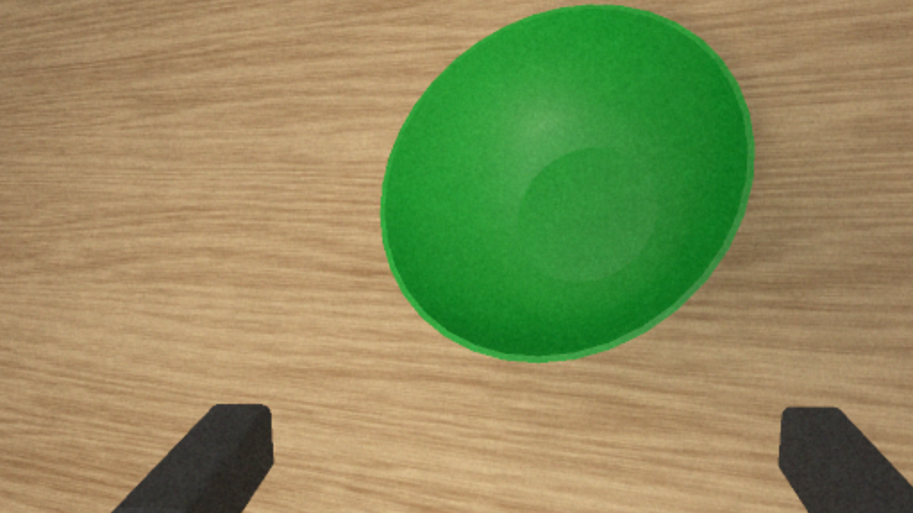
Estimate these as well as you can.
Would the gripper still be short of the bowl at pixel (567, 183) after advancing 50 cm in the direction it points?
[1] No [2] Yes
1
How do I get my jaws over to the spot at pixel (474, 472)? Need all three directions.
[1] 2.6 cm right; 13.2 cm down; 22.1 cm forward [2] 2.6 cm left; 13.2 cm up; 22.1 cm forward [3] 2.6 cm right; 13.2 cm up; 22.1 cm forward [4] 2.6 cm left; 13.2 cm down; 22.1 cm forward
4
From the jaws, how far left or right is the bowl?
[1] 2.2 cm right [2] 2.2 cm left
1
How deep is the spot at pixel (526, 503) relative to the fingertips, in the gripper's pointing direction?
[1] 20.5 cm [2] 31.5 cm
1
